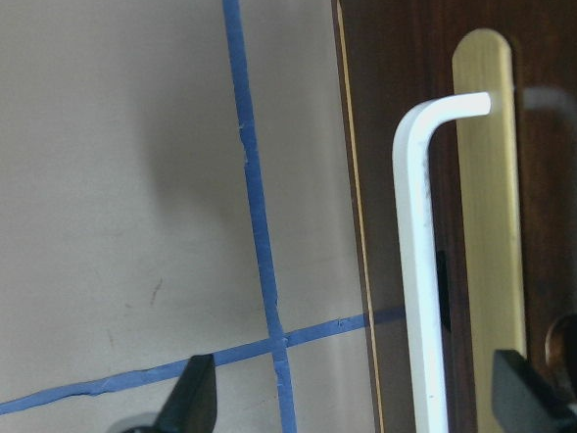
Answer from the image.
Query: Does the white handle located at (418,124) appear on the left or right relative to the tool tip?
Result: Going by the photo, right.
